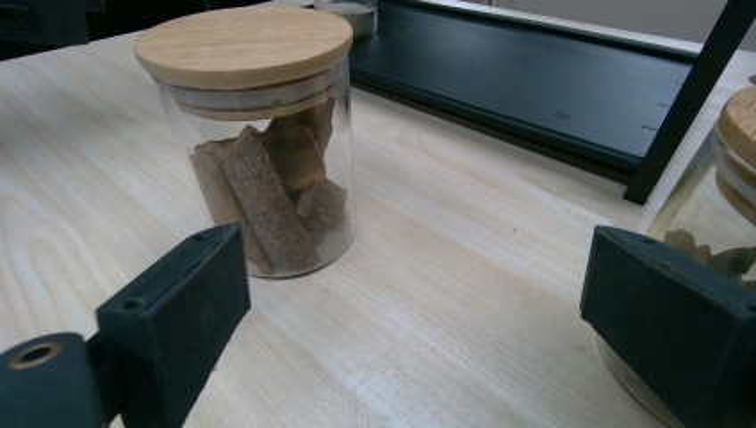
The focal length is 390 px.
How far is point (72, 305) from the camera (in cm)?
15.0
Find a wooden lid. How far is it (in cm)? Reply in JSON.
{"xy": [255, 47], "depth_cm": 11.4}
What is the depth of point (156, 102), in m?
0.287
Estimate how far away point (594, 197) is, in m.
0.199
